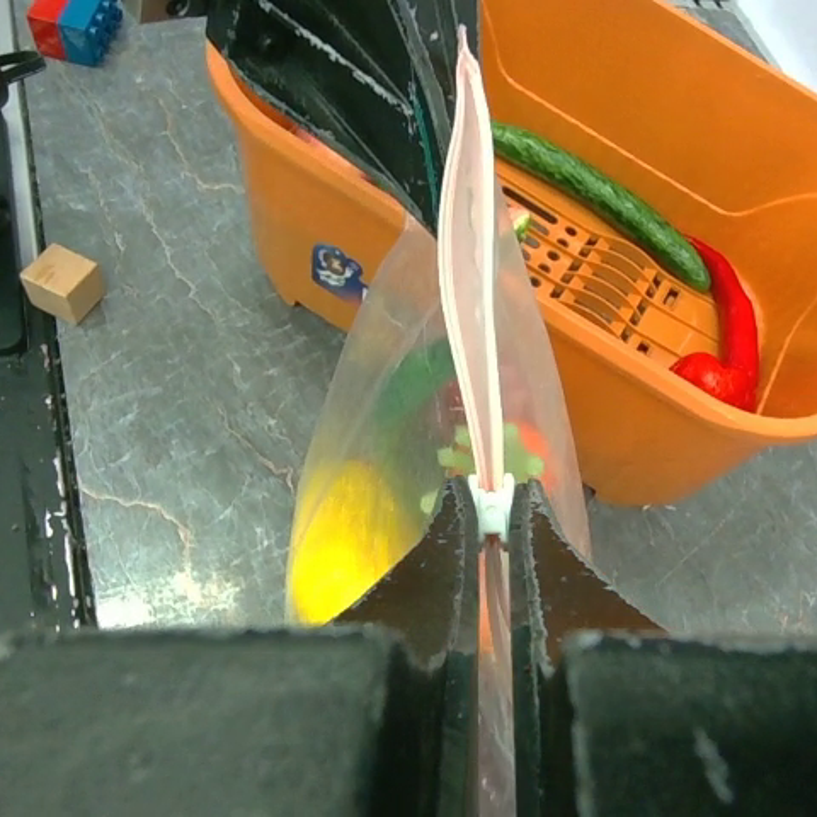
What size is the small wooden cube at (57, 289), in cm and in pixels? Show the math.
Actual span ~ 4.1 cm
Edges: (39, 308), (89, 258)
Apparent span = sqrt((89 - 39)**2 + (308 - 258)**2) = 71 px
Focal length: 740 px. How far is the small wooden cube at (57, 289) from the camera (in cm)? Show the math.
Distance = focal length * actual span / apparent span = 740 * 4.1 / 71 = 42.7 cm
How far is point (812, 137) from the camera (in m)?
0.487
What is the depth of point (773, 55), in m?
0.812
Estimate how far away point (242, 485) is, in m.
0.428
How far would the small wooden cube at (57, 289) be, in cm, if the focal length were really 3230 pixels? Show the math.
Distance = focal length * actual span / apparent span = 3230 * 4.1 / 71 = 186.5 cm
